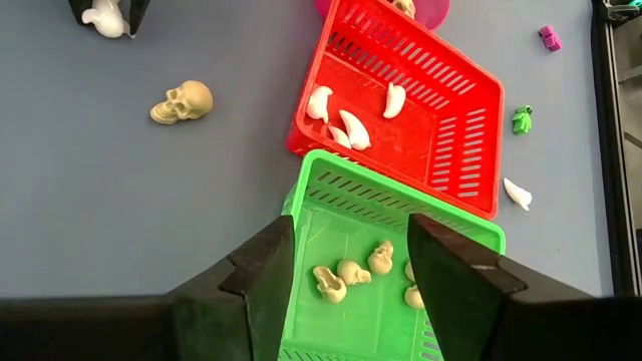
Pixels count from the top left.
1. Pixel (612,44) vs pixel (320,174): is the first one farther from the camera?
Yes.
2. At what distance from the camera does pixel (364,84) appear (millimetres)?
The depth is 256 millimetres.
3. What distance is pixel (108,242) from the camera at (millimetres)?
Around 164 millimetres.
4. Determine whether pixel (537,195) or pixel (54,68) is closer to the camera.
Pixel (54,68), by the look of it.
5. How far does pixel (391,91) lie from the point of view of this shot (millimetres)?
Its depth is about 256 millimetres.
6. How far is it from pixel (537,195) over to pixel (391,91) (millimetres)?
207 millimetres
7. How far off is pixel (364,84) from pixel (54,68) (millimetres)?
About 196 millimetres, straight-line.
